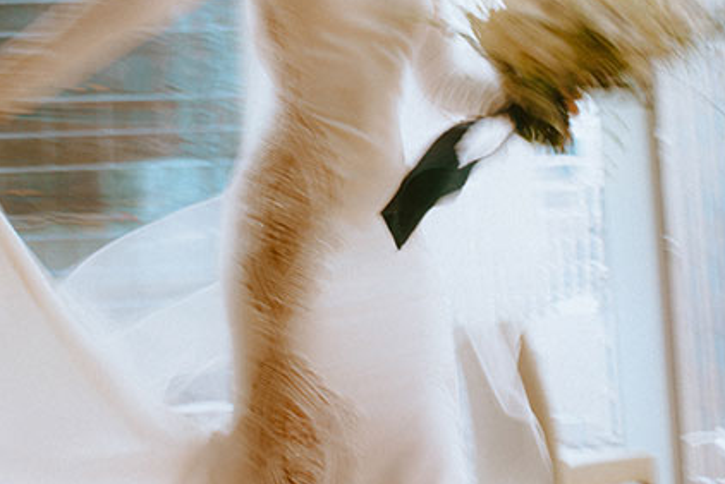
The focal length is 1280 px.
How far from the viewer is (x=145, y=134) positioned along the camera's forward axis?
14.1ft

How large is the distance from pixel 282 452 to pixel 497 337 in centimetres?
251

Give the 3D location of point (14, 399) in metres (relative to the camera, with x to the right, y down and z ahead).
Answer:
(-0.50, 0.22, 1.83)

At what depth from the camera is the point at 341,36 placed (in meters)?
1.77

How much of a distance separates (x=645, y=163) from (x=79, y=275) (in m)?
3.22

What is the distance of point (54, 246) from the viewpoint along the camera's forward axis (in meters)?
4.23

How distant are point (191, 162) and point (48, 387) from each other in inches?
99.2

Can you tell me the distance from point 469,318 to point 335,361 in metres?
2.30

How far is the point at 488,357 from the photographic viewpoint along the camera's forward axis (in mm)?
4140

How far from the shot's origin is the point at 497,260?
338cm

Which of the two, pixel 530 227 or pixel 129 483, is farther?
pixel 530 227

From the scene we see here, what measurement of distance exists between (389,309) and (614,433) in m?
3.40

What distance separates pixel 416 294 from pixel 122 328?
0.51 m

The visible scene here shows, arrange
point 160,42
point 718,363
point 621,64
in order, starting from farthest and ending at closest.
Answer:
point 718,363
point 160,42
point 621,64

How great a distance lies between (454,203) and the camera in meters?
3.24

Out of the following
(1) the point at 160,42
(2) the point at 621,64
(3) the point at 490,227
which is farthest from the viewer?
(1) the point at 160,42

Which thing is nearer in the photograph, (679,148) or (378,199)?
(378,199)

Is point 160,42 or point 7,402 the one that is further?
point 160,42

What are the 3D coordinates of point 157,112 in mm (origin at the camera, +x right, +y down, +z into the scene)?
(-700, -442, 4310)

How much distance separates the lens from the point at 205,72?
436 cm

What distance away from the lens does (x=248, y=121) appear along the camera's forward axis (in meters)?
2.25

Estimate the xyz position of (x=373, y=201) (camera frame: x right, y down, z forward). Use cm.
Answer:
(2, -6, 178)

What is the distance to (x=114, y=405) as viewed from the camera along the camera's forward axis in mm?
1859
